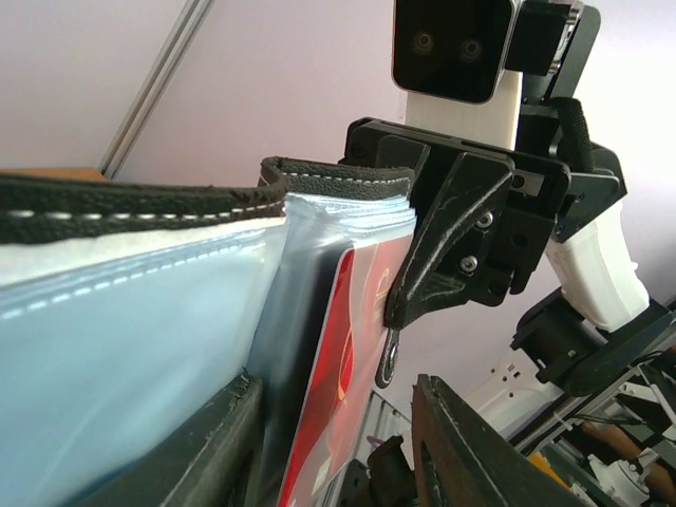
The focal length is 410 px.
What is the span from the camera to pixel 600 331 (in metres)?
0.415

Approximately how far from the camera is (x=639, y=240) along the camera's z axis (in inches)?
27.21

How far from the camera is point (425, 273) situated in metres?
0.128

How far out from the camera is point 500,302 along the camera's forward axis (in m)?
0.188

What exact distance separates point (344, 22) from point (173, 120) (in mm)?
389

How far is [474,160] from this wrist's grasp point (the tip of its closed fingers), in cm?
10.8

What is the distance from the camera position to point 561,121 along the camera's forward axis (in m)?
0.247

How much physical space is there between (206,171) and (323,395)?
81.5 cm

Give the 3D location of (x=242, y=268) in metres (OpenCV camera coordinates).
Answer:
(-0.016, 0.003, 0.070)

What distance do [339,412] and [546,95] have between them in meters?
0.219

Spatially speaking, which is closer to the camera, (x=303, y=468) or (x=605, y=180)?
(x=303, y=468)

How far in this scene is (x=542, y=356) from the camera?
0.445 metres

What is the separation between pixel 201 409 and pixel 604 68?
31.25 inches

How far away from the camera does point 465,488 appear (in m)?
0.063

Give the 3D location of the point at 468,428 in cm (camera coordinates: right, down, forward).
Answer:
(2.2, 2.9, 6.8)

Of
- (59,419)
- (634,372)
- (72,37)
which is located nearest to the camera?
(59,419)

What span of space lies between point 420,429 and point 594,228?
0.953ft

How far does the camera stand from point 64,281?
0.044 metres

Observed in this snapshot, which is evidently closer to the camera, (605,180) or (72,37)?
(605,180)

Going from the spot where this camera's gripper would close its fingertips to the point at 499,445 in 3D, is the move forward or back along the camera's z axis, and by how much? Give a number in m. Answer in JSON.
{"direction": "back", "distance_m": 0.033}

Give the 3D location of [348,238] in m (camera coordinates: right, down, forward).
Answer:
(0.003, -0.002, 0.083)

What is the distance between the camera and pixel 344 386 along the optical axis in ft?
0.346

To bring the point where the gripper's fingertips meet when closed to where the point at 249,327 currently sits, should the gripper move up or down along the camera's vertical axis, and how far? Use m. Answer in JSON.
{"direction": "up", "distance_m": 0.019}

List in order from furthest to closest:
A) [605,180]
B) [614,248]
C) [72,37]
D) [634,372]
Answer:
[634,372]
[72,37]
[614,248]
[605,180]

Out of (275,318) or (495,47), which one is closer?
(275,318)

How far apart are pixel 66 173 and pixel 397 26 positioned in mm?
828

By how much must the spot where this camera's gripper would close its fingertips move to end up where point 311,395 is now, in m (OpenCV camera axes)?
(-0.006, -0.003, -0.007)
